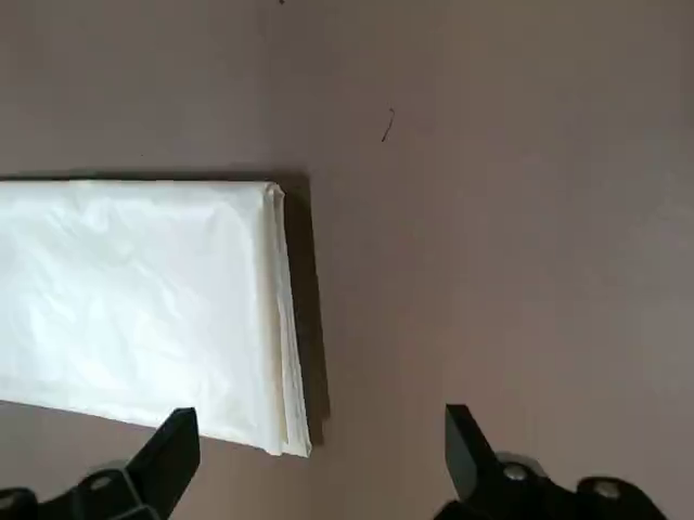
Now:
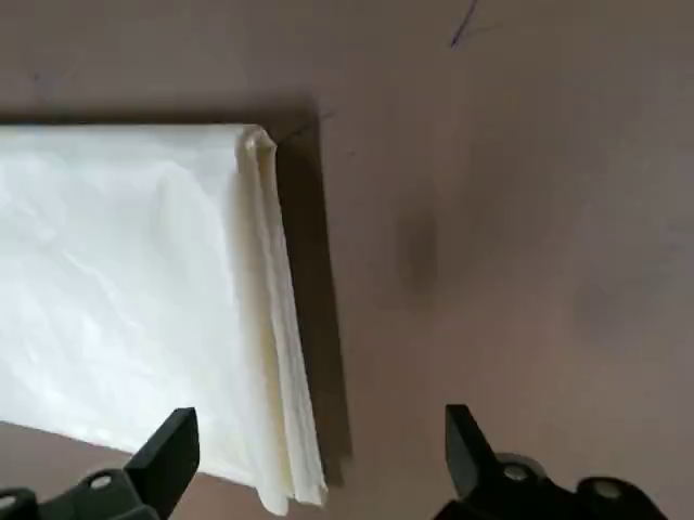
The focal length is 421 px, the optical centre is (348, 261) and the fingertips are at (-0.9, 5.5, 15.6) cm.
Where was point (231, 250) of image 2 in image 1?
[254, 258]
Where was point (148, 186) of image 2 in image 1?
[202, 218]
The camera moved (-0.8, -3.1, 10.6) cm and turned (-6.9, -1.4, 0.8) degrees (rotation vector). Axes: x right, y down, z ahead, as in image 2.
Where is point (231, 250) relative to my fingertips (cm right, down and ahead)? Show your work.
In image 1: (254, 258)
Lens distortion: small
Corrected for the turn = (254, 258) rotated by (6.9, 1.4, -0.8) degrees = (264, 208)
Shift in y = 208 - 250 = -42 px
Pixels from centre = 208 - 261 = -53 px
Depth = (focal length * move down - pixels from centre * move ahead) / shift = (421 * (-3.1) - (-53) * 10.6) / (-42) = (-1305.1 - (-561.8)) / (-42) = -743.3 / (-42) = 17.7 cm
Right of the camera = (x - centre x) * depth / focal length = (231 - 348) * 17.7 / 421 = -4.9 cm
Down from the camera = (y - centre y) * depth / focal length = (250 - 261) * 17.7 / 421 = -0.5 cm
From the fingertips = (right, down, depth) - fingertips = (-4.9, -0.5, 17.7) - (-0.9, 5.5, 15.6) = (-4.0, -6.0, 2.1) cm
Between the fingers? no
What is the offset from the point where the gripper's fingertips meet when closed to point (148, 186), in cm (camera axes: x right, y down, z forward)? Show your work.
In image 1: (202, 218)
Lens distortion: small
Corrected for the turn = (202, 218) rotated by (6.9, 1.4, -0.8) degrees = (210, 168)
Shift in x = 210 - 148 = 62 px
Pixels from centre = 210 - 348 = -138 px
Depth = (focal length * move right - pixels from centre * move ahead) / shift = (421 * (-0.8) - (-138) * 10.6) / 62 = (-336.8 - (-1462.8)) / 62 = 1126 / 62 = 18.2 cm
Right of the camera = (x - centre x) * depth / focal length = (148 - 348) * 18.2 / 421 = -8.6 cm
Down from the camera = (y - centre y) * depth / focal length = (186 - 261) * 18.2 / 421 = -3.2 cm
From the fingertips = (right, down, depth) - fingertips = (-8.6, -3.2, 18.2) - (-0.9, 5.5, 15.6) = (-7.7, -8.7, 2.6) cm
Between the fingers? no
